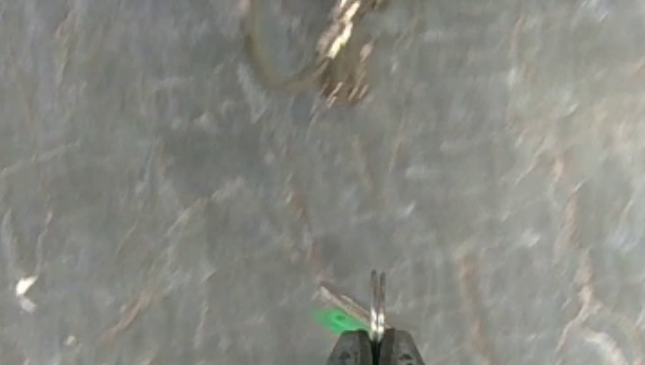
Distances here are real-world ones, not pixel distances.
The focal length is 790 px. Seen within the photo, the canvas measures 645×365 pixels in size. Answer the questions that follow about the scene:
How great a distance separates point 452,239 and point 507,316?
3.1 cm

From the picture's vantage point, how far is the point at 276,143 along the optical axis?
11.03 inches

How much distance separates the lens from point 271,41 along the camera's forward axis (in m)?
0.285

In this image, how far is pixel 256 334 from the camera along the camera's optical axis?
27.3cm

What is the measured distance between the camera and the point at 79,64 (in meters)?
0.299

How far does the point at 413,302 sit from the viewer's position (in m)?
0.264

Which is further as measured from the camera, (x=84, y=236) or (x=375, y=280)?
(x=84, y=236)

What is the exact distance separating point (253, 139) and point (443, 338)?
9.6 centimetres

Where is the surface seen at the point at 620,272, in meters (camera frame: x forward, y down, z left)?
(0.251, 0.030, -0.098)

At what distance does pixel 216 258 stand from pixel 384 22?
0.330 ft

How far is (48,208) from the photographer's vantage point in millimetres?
295

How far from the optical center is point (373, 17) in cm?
27.9

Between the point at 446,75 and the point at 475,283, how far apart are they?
0.071m

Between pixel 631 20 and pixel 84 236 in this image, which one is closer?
pixel 631 20

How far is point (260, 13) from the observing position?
28.7cm

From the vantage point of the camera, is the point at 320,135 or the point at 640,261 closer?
the point at 640,261

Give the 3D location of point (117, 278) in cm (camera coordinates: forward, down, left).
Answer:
(28.6, 3.5, 7.2)

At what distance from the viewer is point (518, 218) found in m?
0.260

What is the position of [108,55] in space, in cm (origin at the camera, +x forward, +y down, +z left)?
(29.7, -4.5, 7.6)

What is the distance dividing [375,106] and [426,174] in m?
0.029

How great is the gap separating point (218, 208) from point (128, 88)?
0.055 meters
